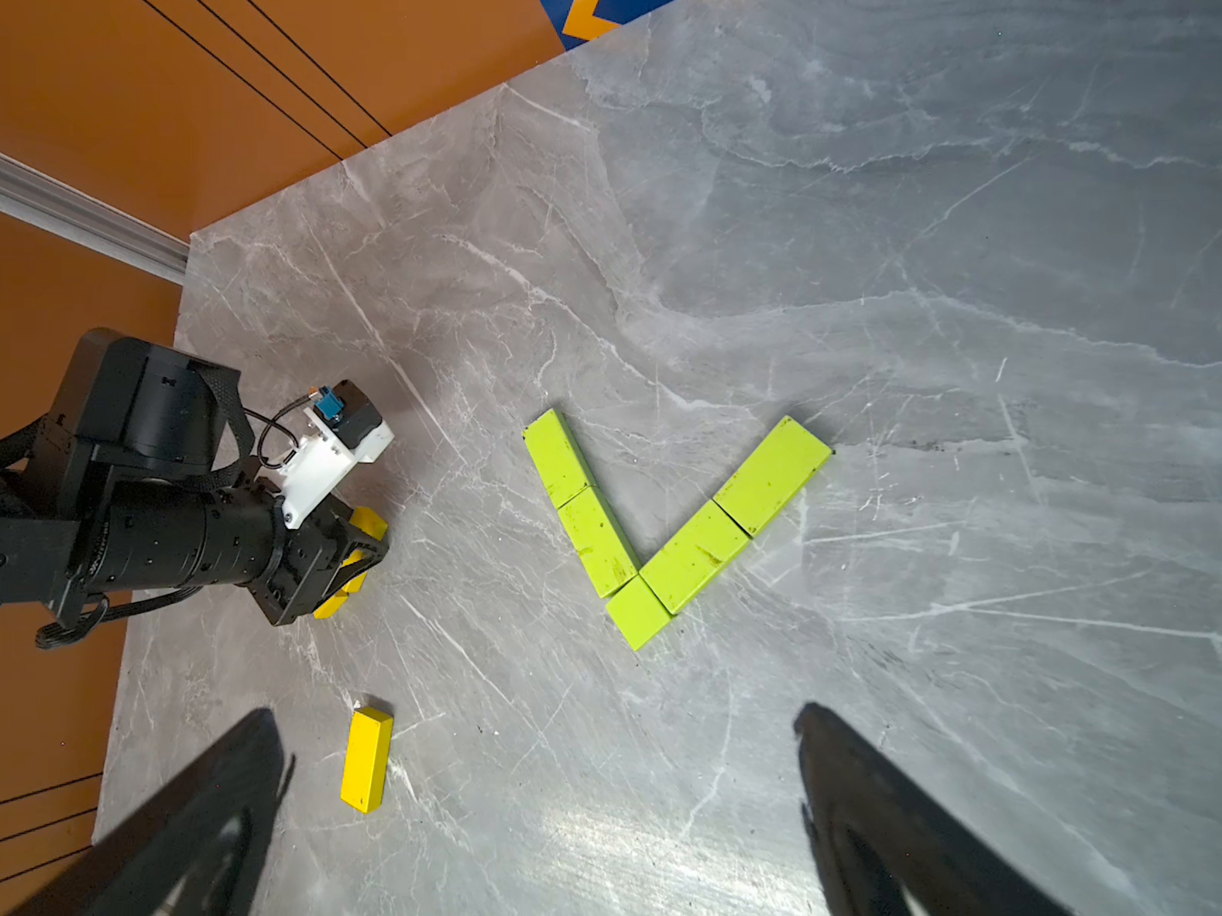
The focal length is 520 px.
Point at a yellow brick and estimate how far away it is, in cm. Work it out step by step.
Position in the image: (558, 459)
Opposite edges: (536, 420), (575, 494)
Size in the image = sqrt((575 - 536)**2 + (494 - 420)**2) = 84 px
Physical size ~ 5.8 cm
Depth = focal length * physical size / size in the image = 520 * 5.8 / 84 = 35.9 cm
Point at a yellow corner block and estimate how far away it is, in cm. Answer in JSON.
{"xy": [367, 753], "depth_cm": 39.6}
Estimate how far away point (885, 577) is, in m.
0.266
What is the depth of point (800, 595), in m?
0.284
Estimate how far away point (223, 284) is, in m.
0.658
